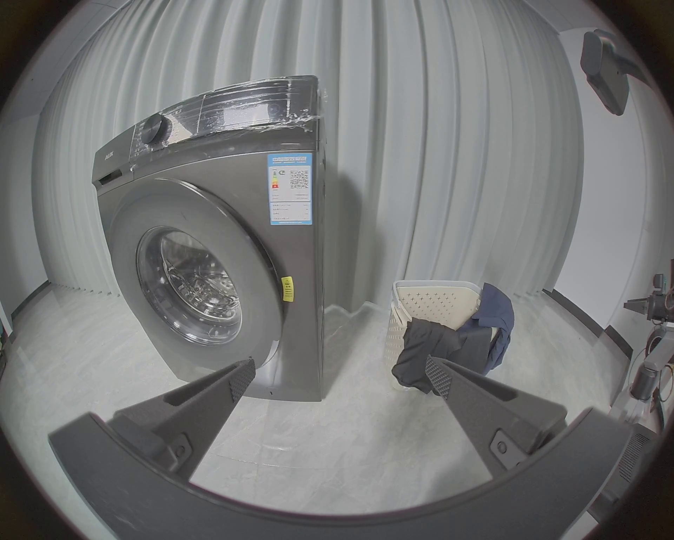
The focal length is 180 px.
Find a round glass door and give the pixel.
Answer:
(189, 284)

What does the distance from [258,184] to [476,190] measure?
3.335 feet

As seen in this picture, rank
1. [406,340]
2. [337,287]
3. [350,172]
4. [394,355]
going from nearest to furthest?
[406,340] → [394,355] → [350,172] → [337,287]

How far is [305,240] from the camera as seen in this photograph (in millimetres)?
298

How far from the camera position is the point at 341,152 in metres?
0.727

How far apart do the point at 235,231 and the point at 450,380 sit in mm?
288

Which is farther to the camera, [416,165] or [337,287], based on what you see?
[337,287]

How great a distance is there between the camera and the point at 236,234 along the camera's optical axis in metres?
0.245

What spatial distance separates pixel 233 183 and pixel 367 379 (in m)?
0.750

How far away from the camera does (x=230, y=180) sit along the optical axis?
24.8 centimetres

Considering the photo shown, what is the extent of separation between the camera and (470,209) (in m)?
0.802

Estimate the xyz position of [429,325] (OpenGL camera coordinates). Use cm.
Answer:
(23.7, -14.1, -42.3)

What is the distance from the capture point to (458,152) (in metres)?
0.684

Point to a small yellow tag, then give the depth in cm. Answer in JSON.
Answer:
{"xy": [286, 289], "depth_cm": 33.8}

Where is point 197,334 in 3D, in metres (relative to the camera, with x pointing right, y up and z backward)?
(-0.373, -0.174, -0.403)

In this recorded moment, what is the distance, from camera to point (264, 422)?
1.544ft

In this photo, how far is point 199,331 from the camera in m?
0.409

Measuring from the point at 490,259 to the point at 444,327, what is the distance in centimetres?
98.6

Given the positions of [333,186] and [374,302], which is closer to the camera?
[333,186]

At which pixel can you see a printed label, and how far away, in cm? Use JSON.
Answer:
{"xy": [288, 187], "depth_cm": 26.0}
